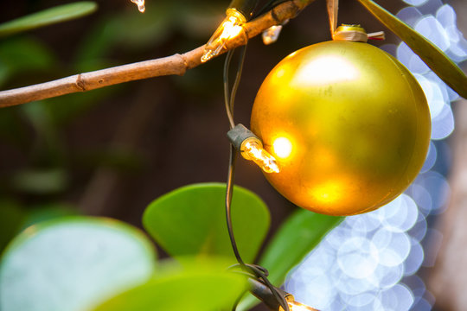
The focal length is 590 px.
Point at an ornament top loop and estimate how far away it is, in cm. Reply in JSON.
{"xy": [355, 34], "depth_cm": 20.1}
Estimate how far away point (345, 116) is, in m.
0.182
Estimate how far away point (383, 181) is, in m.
0.189
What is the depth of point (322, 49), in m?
0.193
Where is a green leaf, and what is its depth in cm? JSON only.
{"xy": [207, 221], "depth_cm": 23.6}
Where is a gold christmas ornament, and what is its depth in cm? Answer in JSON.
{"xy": [342, 127], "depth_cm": 18.2}
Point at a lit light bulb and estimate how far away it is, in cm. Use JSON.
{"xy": [224, 34], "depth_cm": 19.9}
